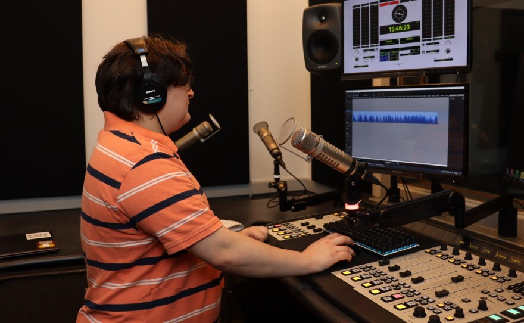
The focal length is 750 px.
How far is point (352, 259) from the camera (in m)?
2.316
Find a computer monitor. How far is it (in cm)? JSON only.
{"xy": [409, 130], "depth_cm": 277.8}
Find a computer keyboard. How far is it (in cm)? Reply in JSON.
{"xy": [376, 238], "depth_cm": 240.6}
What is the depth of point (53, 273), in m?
2.642
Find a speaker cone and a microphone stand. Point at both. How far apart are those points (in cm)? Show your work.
Speaker cone: at (322, 47), depth ≈ 326.4 cm
Microphone stand: at (298, 201), depth ≈ 307.3 cm
Difference in the image plane ≈ 66.8 cm
Depth difference = 326.4 - 307.3 = 19.1 cm
Total distance = √(difference in the image plane² + depth difference²) = √(66.8² + 19.1²) = 69.5 cm
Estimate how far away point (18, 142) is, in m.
4.037
